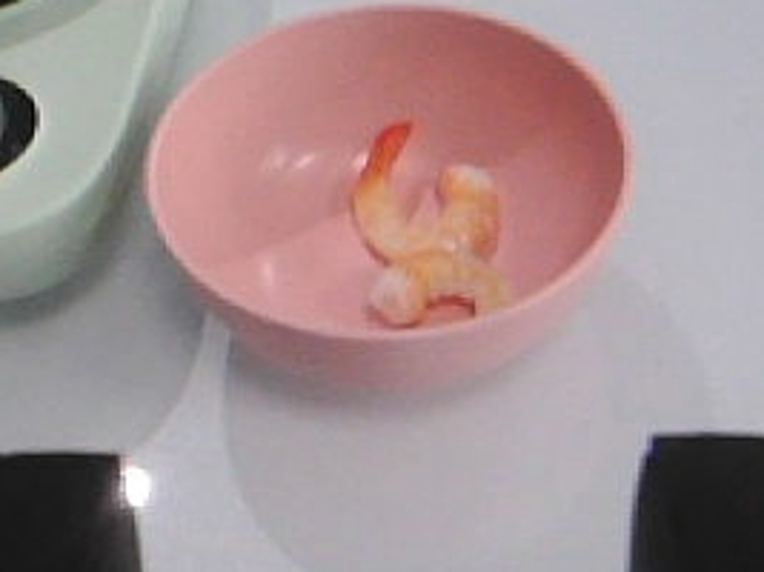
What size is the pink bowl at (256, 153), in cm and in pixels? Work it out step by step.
True span ≈ 12.6 cm
Edge pixels: (150, 197), (625, 197)
Span in the image = 625 - 150 = 475 px
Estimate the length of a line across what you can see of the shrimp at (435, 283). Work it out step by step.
True span ≈ 3.7 cm
Edge pixels: (371, 294), (499, 274)
Span in the image = sqrt((499 - 371)^2 + (294 - 274)^2) = 130 px
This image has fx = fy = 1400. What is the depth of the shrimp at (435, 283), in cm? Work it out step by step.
Distance from the camera = focal length * true span / span in the image = 1400 * 3.7 / 130 = 39.8 cm
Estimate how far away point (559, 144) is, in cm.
41.3
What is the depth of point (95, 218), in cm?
39.4
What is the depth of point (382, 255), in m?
0.414
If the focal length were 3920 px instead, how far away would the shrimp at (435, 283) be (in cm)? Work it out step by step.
Distance from the camera = focal length * true span / span in the image = 3920 * 3.7 / 130 = 111.6 cm
